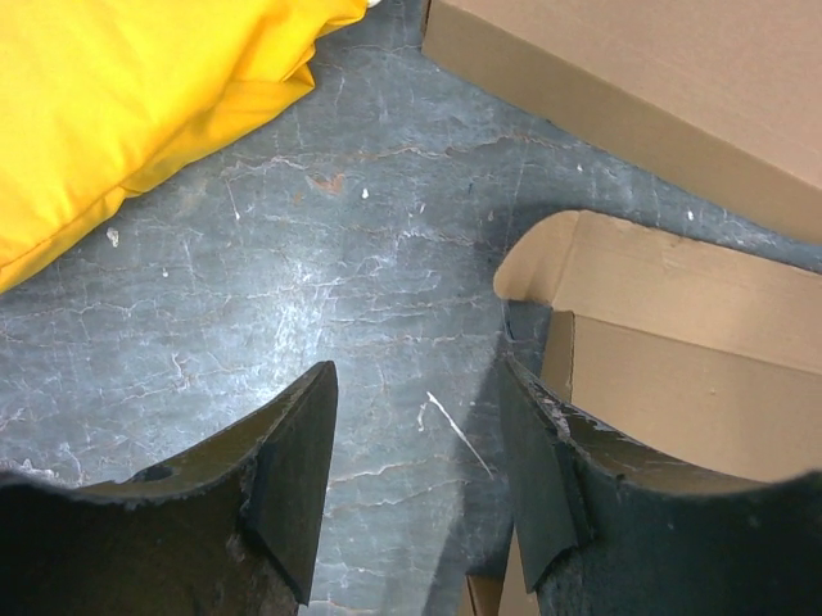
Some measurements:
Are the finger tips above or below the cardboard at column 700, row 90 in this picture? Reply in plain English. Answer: In the picture, the finger tips are below the cardboard at column 700, row 90.
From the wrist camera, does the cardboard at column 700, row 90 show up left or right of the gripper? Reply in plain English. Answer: The cardboard at column 700, row 90? right.
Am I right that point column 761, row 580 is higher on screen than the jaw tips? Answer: No.
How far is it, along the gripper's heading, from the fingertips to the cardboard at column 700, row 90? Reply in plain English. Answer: 5.3 inches or so.
